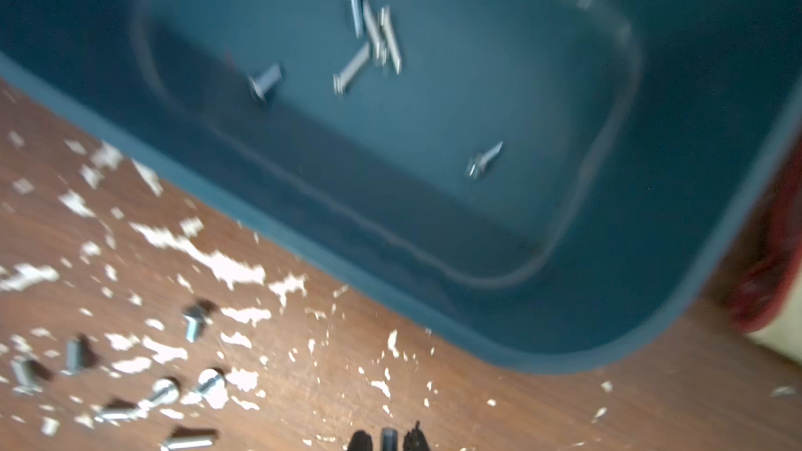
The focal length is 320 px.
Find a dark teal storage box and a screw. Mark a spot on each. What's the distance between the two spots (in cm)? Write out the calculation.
Dark teal storage box: at (645, 102), depth ≈ 14.2 cm
Screw: at (342, 79), depth ≈ 14.6 cm
Gap across the image ≈ 13.8 cm
Depth gap = 14.6 − 14.2 = 0.4 cm
Straight-line distance = √(gap across the image² + depth gap²) = √(13.8² + 0.4²) = 13.8 cm
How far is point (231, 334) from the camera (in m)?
0.161
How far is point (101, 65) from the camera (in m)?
0.123
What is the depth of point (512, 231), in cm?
15.5
